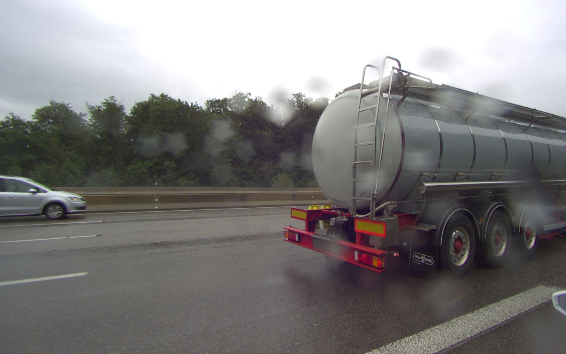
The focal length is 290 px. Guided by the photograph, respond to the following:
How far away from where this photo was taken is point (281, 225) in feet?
18.1

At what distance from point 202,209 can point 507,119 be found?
48.3ft

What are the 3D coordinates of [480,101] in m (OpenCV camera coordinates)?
(3.70, -1.42, 5.50)

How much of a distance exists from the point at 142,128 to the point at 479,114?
231 ft

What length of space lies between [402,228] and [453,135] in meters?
1.87

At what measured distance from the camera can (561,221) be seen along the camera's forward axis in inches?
326

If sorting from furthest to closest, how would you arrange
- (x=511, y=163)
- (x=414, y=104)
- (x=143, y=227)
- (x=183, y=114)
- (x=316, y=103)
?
(x=183, y=114) → (x=143, y=227) → (x=511, y=163) → (x=316, y=103) → (x=414, y=104)

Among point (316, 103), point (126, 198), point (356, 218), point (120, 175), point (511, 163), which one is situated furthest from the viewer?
point (120, 175)

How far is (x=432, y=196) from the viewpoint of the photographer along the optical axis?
524 cm

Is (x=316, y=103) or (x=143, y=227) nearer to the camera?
(x=316, y=103)

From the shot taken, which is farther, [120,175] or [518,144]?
[120,175]

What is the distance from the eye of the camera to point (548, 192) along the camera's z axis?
8.98 metres

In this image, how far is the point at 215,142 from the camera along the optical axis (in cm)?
6540

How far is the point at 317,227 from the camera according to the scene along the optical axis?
15.6 feet

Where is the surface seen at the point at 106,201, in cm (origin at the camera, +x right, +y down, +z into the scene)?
(-911, 109, 1480)

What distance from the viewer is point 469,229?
4839mm

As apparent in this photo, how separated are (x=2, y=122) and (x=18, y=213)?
62.9 meters

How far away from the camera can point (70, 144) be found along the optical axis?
66397 millimetres

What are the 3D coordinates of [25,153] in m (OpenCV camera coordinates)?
(-49.83, -4.74, 55.75)

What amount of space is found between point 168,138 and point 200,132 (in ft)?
24.6

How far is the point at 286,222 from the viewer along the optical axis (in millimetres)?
5380

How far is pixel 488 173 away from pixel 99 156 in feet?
237
